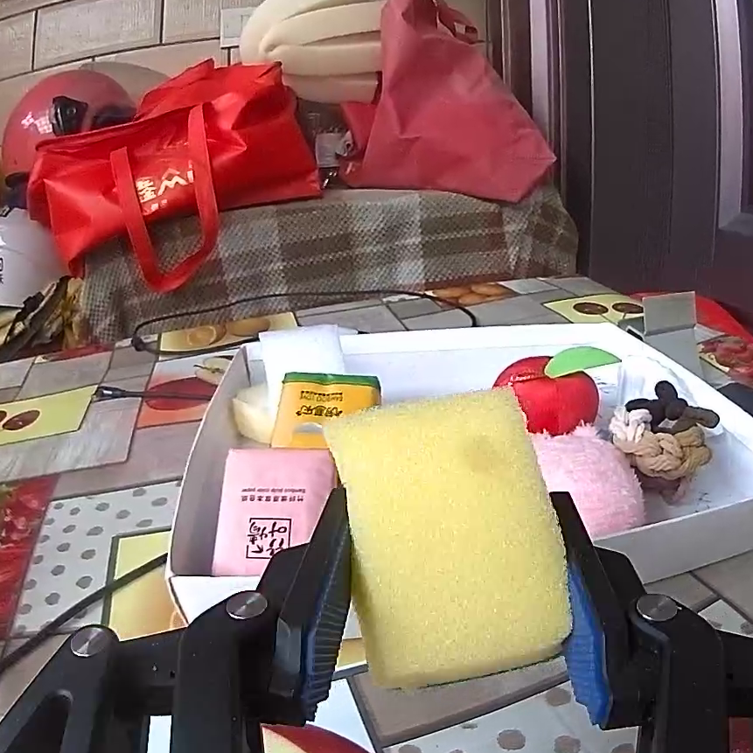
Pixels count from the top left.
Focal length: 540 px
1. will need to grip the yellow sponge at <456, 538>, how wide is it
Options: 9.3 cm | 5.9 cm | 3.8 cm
3.8 cm
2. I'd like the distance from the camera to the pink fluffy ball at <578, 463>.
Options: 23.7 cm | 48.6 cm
23.7 cm
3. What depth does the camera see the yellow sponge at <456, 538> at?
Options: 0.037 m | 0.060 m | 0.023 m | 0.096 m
0.096 m
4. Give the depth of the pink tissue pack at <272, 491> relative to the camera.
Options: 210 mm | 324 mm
210 mm
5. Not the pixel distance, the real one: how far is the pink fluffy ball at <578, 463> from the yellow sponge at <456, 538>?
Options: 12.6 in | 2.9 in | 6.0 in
6.0 in
